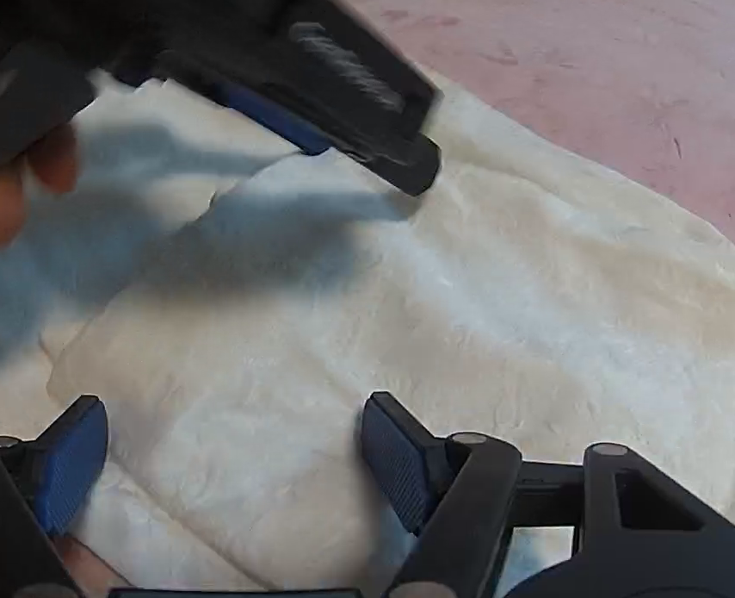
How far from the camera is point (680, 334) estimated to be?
0.21 metres

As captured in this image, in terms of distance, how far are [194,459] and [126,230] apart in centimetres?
9.8

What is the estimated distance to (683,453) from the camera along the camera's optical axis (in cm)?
18.4

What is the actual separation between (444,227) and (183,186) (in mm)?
100

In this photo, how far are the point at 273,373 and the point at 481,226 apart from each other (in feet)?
0.33

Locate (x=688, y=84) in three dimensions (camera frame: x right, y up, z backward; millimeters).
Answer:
(225, 138, -384)

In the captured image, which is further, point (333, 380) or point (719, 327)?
point (719, 327)

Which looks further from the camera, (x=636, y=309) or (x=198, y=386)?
(x=636, y=309)

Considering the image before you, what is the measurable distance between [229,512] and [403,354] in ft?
0.23

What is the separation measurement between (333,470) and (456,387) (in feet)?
0.16

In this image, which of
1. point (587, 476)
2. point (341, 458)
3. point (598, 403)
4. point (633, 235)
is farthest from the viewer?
point (633, 235)

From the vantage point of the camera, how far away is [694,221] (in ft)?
0.82

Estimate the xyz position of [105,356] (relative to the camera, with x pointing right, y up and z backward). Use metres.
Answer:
(-0.075, -0.017, -0.176)

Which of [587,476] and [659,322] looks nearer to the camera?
[587,476]

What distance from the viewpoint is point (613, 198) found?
25.4 centimetres

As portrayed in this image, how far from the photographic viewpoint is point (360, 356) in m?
0.19

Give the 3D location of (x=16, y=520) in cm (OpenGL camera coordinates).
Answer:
(-4.2, -2.8, -6.8)

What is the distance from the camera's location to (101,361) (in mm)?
175

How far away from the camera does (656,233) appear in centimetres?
24.1

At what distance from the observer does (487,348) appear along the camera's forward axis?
0.652 ft

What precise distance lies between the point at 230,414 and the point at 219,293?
0.04 m

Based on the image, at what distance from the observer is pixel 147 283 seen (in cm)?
19.5

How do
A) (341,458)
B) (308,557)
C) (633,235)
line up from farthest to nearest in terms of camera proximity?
(633,235) → (341,458) → (308,557)
